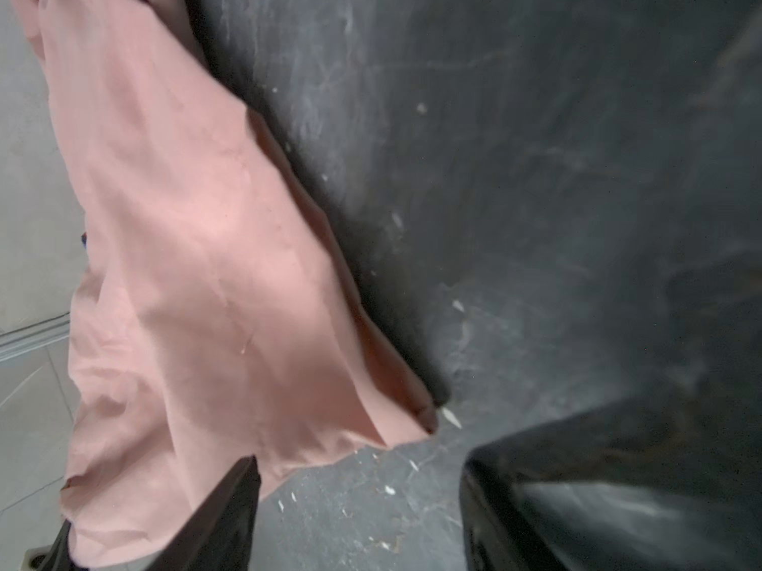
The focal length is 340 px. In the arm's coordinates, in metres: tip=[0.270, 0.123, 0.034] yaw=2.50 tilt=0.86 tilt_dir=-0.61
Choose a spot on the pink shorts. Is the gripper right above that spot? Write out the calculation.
Pink shorts: pixel (187, 272)
Going straight down, the gripper lands at: (394, 441)
Offset right in the picture ≈ -0.110 m
Offset up in the picture ≈ 0.019 m
Picture right, in the arm's axes = (cos(yaw), sin(yaw)) = (cos(2.50), sin(2.50)) = (-0.801, 0.598)
Picture up, in the arm's axes = (-sin(yaw), cos(yaw)) = (-0.598, -0.801)
Move = offset right * picture right + offset up * picture up = -0.110 * (-0.801, 0.598) + 0.019 * (-0.598, -0.801) = (0.077, -0.081) m
New position = tip + move = (0.270, 0.123) + (0.077, -0.081) = (0.347, 0.042) m
Distance to move = sqrt(0.077^2 + (-0.081)^2) = 0.112 m
Lined up (within 0.02 m)? 0.112 >= 0.02, so no
